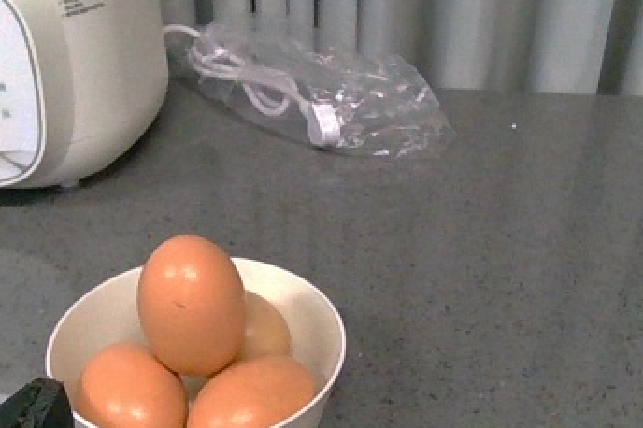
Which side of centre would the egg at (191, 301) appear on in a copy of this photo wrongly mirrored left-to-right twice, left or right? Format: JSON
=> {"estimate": "left"}
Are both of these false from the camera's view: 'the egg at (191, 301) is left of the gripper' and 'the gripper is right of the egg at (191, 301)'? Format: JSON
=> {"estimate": "no"}
